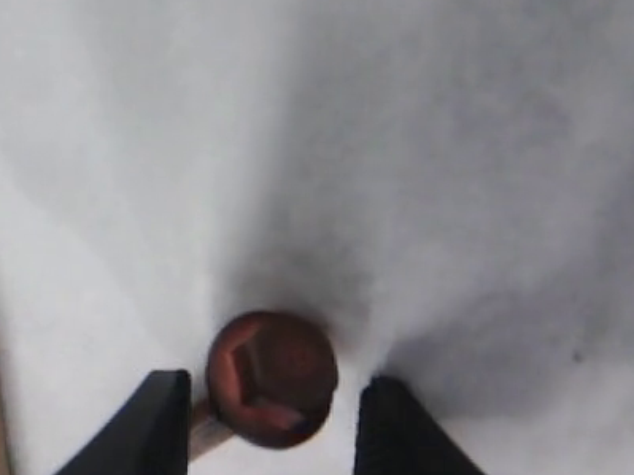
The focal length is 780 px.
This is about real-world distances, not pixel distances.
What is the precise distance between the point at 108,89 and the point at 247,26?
0.026 metres

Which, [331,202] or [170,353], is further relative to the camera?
[170,353]

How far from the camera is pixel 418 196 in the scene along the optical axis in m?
0.103

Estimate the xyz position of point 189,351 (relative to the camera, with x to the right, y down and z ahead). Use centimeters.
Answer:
(-2.3, 2.1, 13.9)

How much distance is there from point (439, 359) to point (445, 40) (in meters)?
0.049

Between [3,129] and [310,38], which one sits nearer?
[310,38]

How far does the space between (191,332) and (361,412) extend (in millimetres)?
35

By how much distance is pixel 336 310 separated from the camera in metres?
0.119

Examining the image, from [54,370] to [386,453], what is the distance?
0.086 metres

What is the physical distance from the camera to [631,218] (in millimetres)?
93

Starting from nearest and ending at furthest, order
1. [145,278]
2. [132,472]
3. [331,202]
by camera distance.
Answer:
[132,472], [331,202], [145,278]

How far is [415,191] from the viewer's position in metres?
0.103

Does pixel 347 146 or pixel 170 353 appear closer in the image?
pixel 347 146

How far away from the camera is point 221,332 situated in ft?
0.407

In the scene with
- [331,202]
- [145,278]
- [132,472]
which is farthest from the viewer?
[145,278]

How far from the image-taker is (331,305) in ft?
0.392

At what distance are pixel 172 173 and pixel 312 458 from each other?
61 mm

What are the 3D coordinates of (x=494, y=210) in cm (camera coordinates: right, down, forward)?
(2.2, -0.3, 9.9)

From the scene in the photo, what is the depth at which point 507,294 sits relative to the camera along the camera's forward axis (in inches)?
4.15

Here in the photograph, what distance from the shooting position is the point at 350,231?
111 mm

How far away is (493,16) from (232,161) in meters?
0.042

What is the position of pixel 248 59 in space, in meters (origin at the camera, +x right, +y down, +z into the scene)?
(-0.009, -0.023, 0.102)

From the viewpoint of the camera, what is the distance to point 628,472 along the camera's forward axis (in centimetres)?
11.4
